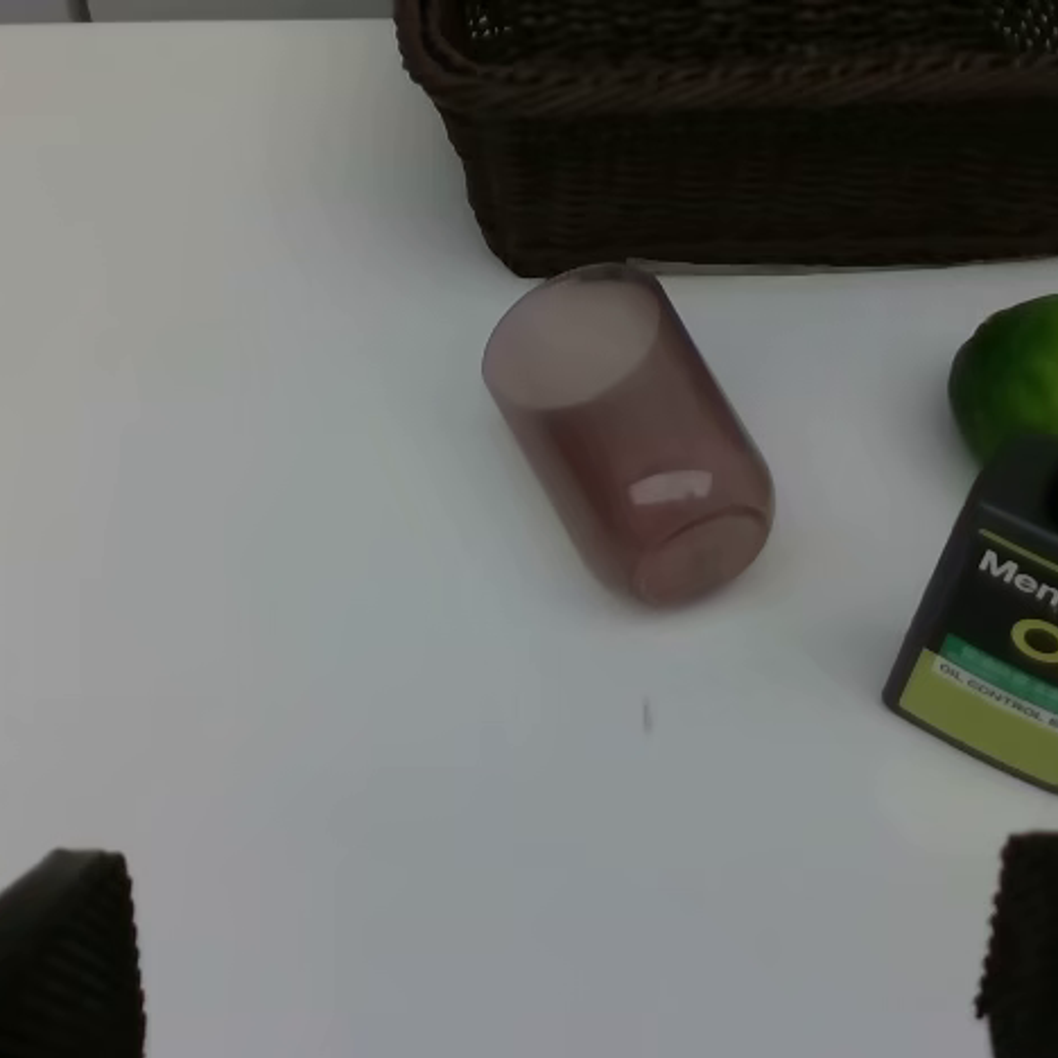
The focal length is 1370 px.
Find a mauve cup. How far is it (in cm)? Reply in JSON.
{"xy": [640, 453], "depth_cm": 40.5}
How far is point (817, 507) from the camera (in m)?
0.470
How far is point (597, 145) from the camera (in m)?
0.469
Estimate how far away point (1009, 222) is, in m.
0.516
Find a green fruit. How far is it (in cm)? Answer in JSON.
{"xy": [1034, 367], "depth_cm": 44.2}
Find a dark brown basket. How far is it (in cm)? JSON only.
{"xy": [862, 134], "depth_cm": 47.1}
